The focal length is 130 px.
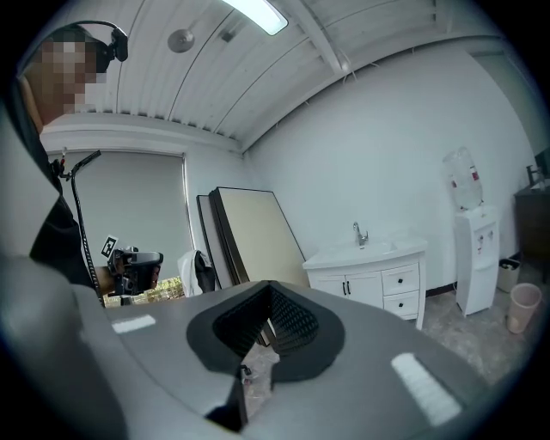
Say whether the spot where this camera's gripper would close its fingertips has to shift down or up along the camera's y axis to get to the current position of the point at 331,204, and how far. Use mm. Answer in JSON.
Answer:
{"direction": "up", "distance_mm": 196}

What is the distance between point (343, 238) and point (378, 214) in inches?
18.61

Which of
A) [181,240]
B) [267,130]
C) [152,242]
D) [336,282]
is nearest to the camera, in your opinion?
[336,282]

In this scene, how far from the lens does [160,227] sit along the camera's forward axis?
130.8 cm

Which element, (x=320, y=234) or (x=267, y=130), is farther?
(x=267, y=130)

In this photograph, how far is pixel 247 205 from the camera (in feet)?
4.997

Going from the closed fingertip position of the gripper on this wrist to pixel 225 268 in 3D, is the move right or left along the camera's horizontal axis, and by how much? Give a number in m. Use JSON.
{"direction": "left", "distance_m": 0.511}

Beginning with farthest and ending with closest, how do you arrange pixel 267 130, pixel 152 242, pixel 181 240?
pixel 267 130
pixel 181 240
pixel 152 242

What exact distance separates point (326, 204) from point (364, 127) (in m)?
1.023

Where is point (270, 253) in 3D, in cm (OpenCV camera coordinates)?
(-1.9, 40.6, 139.1)

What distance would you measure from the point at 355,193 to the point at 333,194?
24.7cm

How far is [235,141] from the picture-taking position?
216.6 centimetres

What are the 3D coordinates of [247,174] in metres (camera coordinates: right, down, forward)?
(-0.439, -0.766, 2.288)

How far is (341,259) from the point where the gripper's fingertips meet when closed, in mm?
1095

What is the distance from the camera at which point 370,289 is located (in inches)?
32.38

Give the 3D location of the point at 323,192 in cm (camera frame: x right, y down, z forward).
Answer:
(63.4, -29.5, 152.5)

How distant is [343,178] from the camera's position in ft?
4.458

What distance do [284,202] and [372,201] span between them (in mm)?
1138

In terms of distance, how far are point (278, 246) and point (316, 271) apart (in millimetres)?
552

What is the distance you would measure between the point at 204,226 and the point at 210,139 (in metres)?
1.421

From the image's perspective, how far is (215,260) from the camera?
131.4 cm

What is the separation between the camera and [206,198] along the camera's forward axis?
1516 millimetres

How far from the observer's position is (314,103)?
144.9 cm

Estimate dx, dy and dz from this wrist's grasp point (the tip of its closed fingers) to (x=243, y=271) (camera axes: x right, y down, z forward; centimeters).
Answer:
(-25.6, 45.1, 103.5)

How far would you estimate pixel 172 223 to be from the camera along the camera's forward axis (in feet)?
4.700

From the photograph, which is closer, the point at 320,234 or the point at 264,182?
the point at 320,234

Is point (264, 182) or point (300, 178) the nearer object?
point (300, 178)
